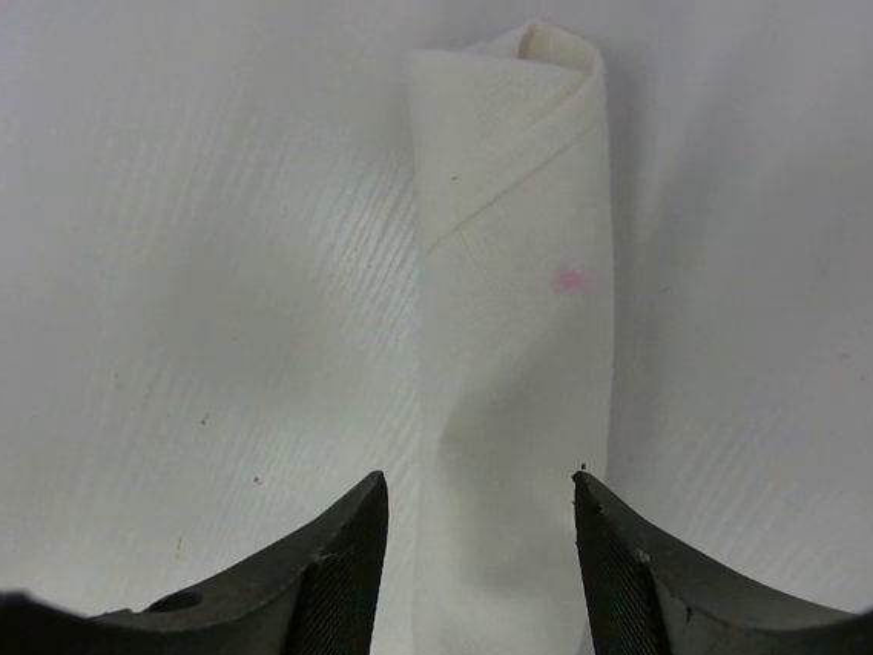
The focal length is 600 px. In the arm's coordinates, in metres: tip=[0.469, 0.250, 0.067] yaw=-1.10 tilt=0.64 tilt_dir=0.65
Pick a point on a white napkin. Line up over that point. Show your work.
White napkin: pixel (508, 111)
Where the gripper would land: (488, 419)
Error right in the picture ≈ 0.006 m
Error up in the picture ≈ 0.084 m
Picture right, in the arm's axes = (cos(yaw), sin(yaw)) = (cos(-1.10), sin(-1.10)) = (0.454, -0.891)
Picture up, in the arm's axes = (-sin(yaw), cos(yaw)) = (0.891, 0.454)
Move = error right * picture right + error up * picture up = 0.006 * (0.454, -0.891) + 0.084 * (0.891, 0.454) = (0.078, 0.033) m
Goal = tip + move = (0.469, 0.250) + (0.078, 0.033) = (0.547, 0.283) m
Distance to move = sqrt(0.078^2 + 0.033^2) = 0.085 m
Lined up already (within 0.02 m)? 0.085 >= 0.02, so no
